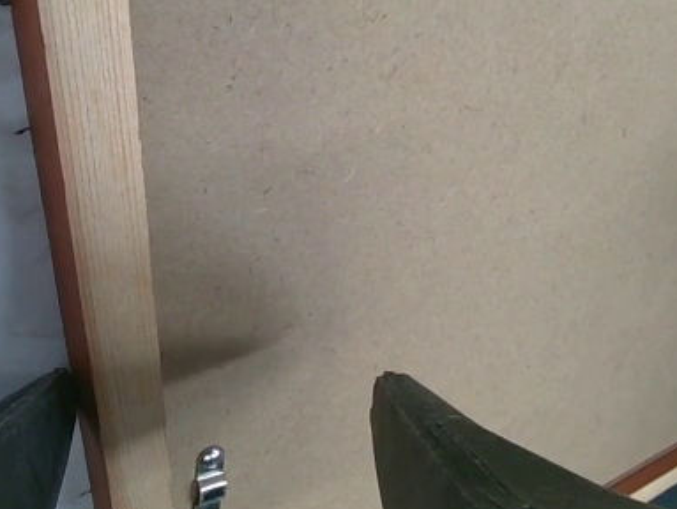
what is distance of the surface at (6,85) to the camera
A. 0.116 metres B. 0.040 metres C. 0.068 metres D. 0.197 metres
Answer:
A
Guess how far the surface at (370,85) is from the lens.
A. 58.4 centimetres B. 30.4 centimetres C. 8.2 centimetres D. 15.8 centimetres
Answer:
D
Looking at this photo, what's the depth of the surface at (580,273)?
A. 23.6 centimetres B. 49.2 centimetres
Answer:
A
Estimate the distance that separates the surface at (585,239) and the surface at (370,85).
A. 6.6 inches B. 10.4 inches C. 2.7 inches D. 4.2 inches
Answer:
D
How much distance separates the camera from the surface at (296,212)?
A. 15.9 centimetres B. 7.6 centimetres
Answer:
A
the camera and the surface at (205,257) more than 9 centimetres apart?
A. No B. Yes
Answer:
B
